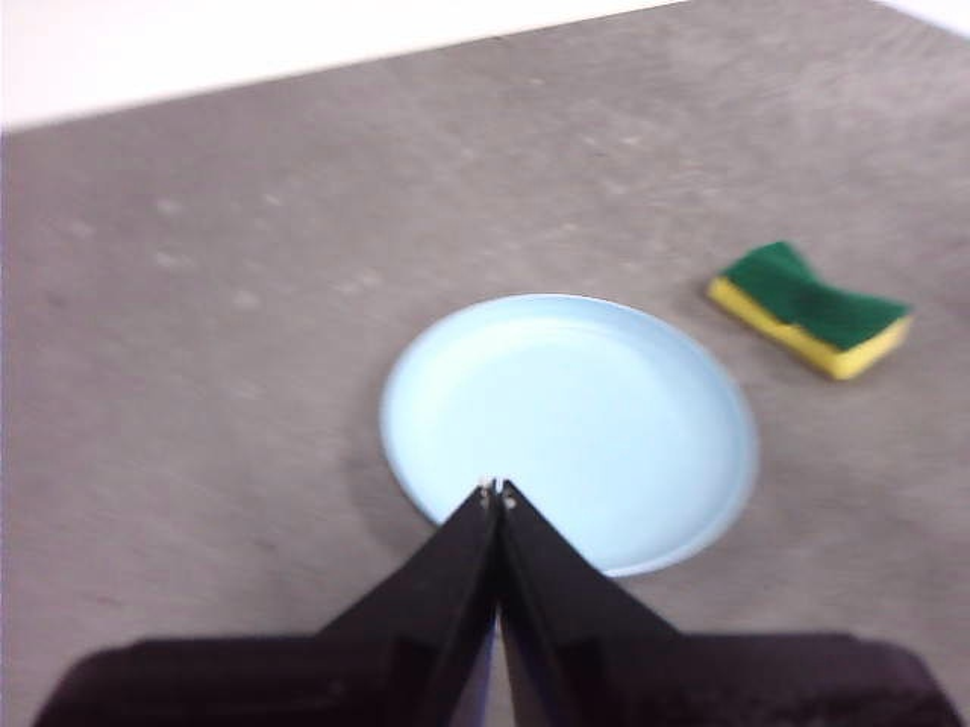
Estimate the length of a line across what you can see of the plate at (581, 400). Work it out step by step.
True size ≈ 21.0 cm
Opposite edges: (391, 372), (752, 481)
Size in pixels = sqrt((752 - 391)^2 + (481 - 372)^2) = 377 px
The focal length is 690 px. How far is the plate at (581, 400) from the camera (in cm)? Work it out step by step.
Depth = focal length * true size / size in pixels = 690 * 21.0 / 377 = 38.4 cm
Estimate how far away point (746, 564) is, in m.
0.352
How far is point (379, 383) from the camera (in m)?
0.429
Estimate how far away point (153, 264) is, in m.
0.506
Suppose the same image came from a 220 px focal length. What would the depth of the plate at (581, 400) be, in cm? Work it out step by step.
Depth = focal length * true size / size in pixels = 220 * 21.0 / 377 = 12.3 cm
